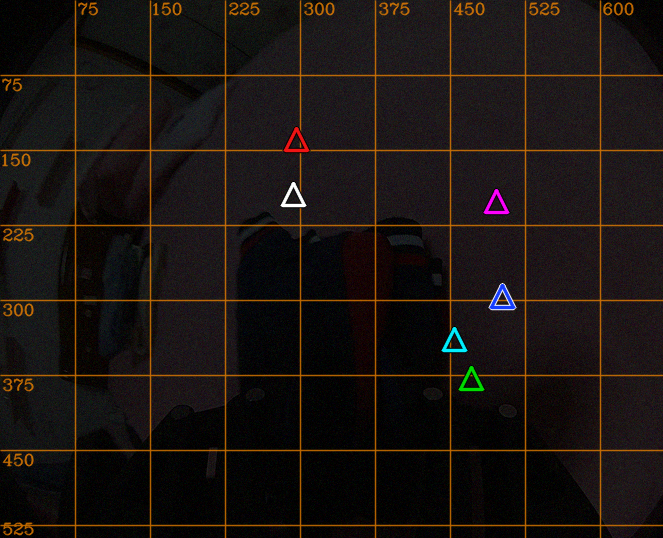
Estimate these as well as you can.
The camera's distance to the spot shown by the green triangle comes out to 15 centimetres.
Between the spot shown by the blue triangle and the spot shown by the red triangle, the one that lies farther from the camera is the spot shown by the red triangle.
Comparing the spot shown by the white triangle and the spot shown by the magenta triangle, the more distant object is the spot shown by the white triangle.
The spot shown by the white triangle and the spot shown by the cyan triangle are 23 centimetres apart.
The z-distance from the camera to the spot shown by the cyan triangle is 16 centimetres.
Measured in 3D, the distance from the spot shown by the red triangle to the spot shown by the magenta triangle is 28 centimetres.
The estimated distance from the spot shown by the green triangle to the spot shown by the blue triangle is 6 centimetres.
